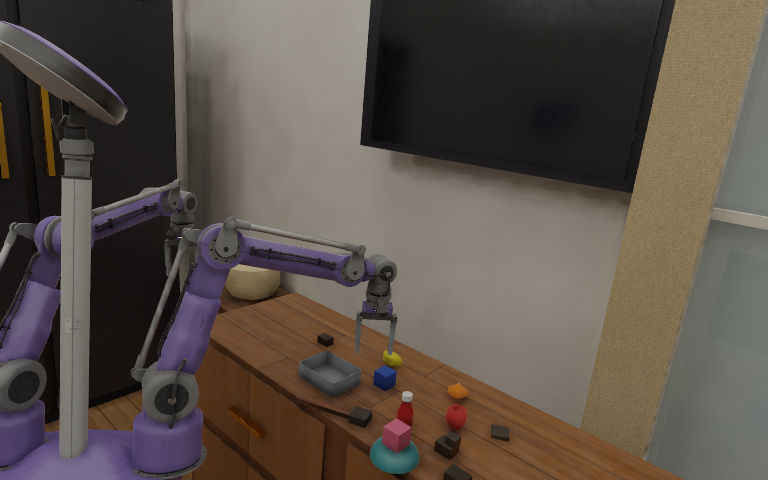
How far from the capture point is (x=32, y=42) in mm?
850

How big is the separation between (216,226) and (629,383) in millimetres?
1184

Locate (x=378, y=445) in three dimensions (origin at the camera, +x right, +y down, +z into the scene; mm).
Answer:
(-14, 507, 1248)

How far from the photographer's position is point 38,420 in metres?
1.126

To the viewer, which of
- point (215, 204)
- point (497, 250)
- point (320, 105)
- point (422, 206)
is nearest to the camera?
point (497, 250)

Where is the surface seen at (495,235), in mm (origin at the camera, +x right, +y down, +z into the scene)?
(411, -17, 1864)

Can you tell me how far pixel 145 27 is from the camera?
2265 mm

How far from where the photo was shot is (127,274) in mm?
2478

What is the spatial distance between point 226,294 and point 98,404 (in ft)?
2.707

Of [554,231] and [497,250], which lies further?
[497,250]

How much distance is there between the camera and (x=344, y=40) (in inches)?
87.24

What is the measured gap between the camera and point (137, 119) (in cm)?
233.6

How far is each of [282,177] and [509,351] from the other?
1458mm

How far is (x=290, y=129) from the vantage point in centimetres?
254.9

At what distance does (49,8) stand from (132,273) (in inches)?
46.88

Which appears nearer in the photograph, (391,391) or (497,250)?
(391,391)

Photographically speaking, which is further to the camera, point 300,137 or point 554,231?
point 300,137

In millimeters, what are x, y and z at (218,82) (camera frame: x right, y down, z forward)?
(-952, -906, 2911)

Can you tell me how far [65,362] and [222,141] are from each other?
2.130m

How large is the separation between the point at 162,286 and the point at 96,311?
326mm

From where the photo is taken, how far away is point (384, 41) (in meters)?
1.872

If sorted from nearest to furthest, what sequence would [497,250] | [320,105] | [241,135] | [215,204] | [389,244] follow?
[497,250], [389,244], [320,105], [241,135], [215,204]

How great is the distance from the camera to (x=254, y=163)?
2796 millimetres
